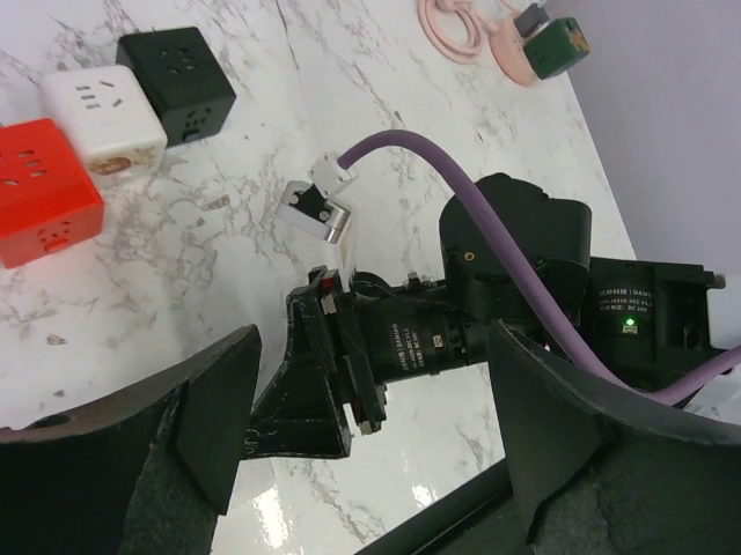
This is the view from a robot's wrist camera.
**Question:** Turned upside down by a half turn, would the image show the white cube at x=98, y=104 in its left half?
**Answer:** no

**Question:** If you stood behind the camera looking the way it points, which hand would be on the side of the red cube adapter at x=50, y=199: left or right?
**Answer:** left

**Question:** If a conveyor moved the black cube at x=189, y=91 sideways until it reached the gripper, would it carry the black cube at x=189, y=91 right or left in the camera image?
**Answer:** right

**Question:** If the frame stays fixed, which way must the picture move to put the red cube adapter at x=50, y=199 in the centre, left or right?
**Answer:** right

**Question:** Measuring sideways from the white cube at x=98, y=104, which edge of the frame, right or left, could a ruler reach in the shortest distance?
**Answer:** left

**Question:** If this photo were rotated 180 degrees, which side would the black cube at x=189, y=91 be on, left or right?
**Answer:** right

